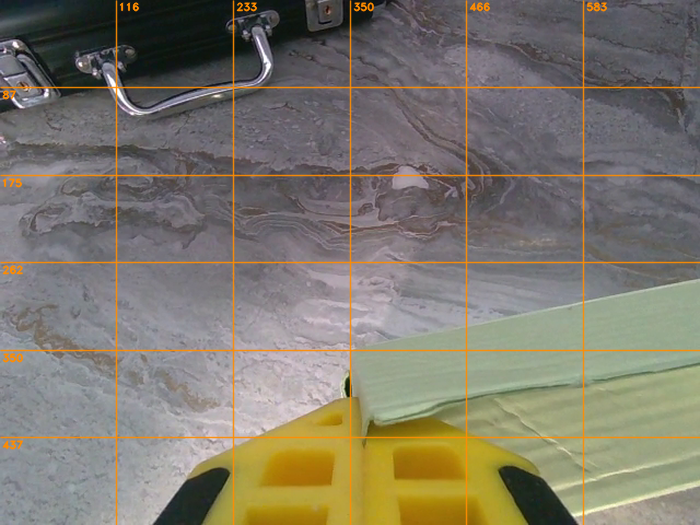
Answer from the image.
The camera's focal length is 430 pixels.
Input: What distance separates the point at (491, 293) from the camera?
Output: 8.9 in.
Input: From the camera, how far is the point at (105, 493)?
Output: 7.2 in.
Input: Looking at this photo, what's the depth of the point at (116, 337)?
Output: 8.4 in.
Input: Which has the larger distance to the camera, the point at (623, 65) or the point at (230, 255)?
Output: The point at (623, 65).
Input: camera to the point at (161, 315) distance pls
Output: 8.6 in.
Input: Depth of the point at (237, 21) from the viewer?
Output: 10.9 in.
